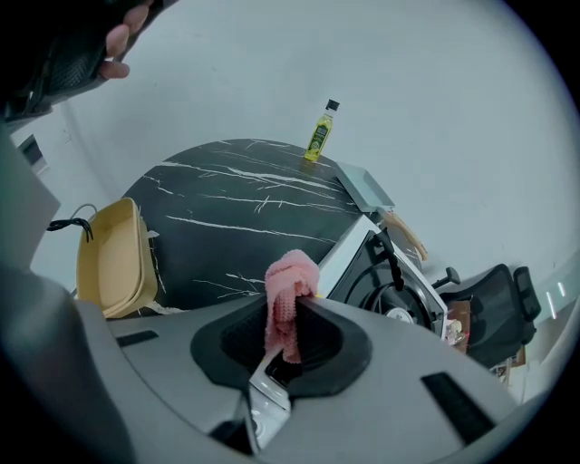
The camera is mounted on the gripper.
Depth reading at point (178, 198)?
226 mm
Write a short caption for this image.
Gripper holding a pink cloth above a table
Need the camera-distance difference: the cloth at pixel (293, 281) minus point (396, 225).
-217 mm
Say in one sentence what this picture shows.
A robot gripper holds a pink cloth over a black marble-patterned table with a yellow bin, a bottle of yellow liquid and a stove around it.
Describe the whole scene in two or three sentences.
A fisheye view looks past a grey gripper with black jaws holding a textured pink cloth. Beyond it is a dark table with white veining, with a yellow bin on the left, a bottle of yellow liquid at the far edge, and a cleaver-like object with a wide flat blade and a stove with a black pan-like item on the right. A black office chair stands on the pale floor to the right, and a person's fingers are visible at the top left.
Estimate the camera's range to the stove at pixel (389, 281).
144 mm
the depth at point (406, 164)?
489 mm
